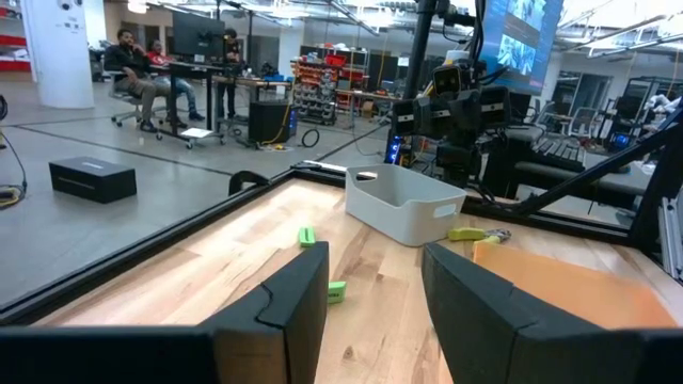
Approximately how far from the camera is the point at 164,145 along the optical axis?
2959 millimetres

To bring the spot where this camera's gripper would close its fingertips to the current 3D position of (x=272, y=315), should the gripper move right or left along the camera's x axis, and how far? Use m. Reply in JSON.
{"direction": "left", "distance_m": 0.023}

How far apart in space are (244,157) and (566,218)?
2.662 metres

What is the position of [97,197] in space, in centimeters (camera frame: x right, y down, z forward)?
(-147.1, 1.4, 204.1)

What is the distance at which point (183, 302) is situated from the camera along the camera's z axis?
30.0 cm

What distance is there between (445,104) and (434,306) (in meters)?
0.511

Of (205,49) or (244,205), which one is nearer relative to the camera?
(244,205)

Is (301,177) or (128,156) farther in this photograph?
(128,156)

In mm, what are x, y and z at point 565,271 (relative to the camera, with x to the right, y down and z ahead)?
(254, 87, 395)

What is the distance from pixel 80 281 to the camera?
0.295m

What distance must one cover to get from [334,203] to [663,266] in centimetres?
43.6

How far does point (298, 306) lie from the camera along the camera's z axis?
2.64 inches

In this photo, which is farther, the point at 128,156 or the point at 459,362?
the point at 128,156

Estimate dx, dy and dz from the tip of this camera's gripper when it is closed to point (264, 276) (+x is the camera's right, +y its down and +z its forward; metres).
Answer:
(-0.089, 0.061, 0.232)

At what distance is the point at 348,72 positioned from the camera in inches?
139.67

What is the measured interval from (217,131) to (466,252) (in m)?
3.278

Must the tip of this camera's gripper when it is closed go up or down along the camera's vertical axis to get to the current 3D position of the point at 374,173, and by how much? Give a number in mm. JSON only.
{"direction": "up", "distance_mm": 55}

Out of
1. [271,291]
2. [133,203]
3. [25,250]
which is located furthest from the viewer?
[133,203]

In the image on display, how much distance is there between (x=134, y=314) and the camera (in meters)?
0.282

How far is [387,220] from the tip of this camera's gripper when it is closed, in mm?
321

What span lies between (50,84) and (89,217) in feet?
7.222

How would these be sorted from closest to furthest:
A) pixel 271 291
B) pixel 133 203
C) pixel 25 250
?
pixel 271 291 → pixel 25 250 → pixel 133 203

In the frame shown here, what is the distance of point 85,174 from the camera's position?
2.021 metres

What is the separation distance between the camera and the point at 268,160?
9.482 ft

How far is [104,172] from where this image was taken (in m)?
2.037

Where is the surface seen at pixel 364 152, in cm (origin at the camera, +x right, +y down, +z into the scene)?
(18.5, -40.2, 319.8)

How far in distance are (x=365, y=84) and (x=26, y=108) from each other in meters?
3.302
